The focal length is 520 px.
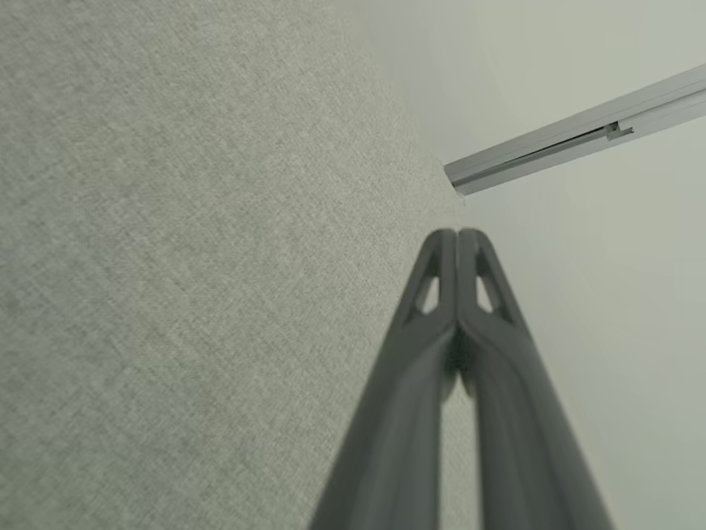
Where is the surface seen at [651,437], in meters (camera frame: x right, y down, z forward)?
(0.559, 0.333, 0.923)

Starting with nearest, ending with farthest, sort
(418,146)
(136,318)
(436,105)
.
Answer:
1. (136,318)
2. (418,146)
3. (436,105)

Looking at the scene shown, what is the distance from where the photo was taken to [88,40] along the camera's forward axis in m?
0.20

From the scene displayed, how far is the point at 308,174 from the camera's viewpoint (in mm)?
269

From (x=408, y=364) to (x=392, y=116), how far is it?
1.067 ft

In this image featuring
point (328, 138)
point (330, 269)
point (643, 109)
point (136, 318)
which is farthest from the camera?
point (643, 109)

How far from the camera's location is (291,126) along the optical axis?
270 mm

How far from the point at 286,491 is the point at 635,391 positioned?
0.86 m

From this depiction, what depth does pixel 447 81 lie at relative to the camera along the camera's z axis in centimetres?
68.1

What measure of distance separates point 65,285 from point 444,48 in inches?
23.67

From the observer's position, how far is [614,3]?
54.3 centimetres

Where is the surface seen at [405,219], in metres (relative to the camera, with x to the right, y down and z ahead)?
(0.034, -0.030, 0.339)

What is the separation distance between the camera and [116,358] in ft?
0.58

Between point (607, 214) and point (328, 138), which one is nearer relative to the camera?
point (328, 138)

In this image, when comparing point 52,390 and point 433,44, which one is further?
point 433,44

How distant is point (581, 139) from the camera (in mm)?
667

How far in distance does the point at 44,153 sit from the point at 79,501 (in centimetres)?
10.0

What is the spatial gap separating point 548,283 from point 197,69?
71.6 cm

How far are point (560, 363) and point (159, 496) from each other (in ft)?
2.80

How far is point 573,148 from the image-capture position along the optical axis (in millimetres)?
678

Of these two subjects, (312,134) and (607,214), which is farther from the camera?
(607,214)

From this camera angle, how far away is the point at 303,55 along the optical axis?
0.988 ft

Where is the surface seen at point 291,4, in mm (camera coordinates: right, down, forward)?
(-37, -155, 309)
